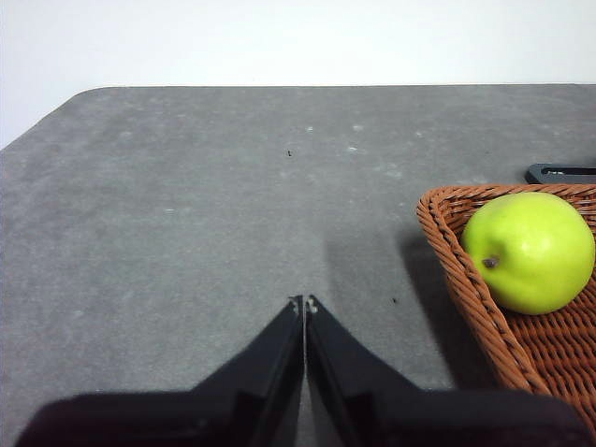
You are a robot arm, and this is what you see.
> Does the spot at [457, 328] appear deeper in the image than the spot at [451, 158]?
(a) No
(b) Yes
(a) No
> Estimate the camera's range to the spot at [237, 73].
(a) 0.452 m
(b) 0.722 m
(b) 0.722 m
> Tell me the distance from the viewpoint to the spot at [78, 80].
(a) 2.916 m
(b) 0.713 m
(c) 1.141 m
(d) 1.824 m
(b) 0.713 m
